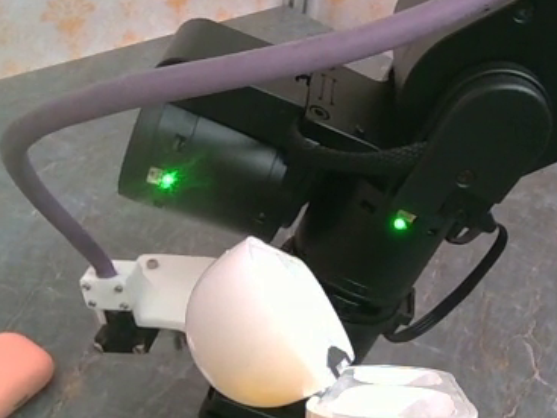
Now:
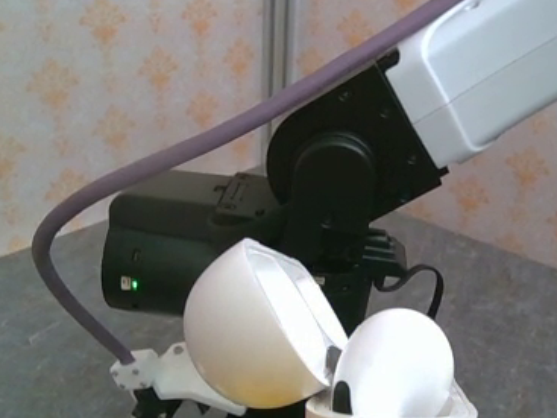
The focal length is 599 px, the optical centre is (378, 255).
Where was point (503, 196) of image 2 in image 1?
hidden
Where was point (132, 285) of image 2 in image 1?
moved
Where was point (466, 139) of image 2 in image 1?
moved
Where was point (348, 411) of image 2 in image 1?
moved
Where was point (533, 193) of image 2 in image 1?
out of view
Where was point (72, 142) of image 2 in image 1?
out of view
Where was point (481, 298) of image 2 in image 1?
hidden
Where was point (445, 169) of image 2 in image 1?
moved
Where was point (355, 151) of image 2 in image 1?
moved
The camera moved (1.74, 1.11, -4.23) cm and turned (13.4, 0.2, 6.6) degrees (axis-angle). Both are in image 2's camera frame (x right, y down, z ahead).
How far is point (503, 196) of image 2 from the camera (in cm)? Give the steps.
Match in image 1: hidden, so can't triangulate
Depth: about 80.5 cm
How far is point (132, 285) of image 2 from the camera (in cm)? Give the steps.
Match in image 1: it moved, so can't triangulate
Depth: about 27.4 cm
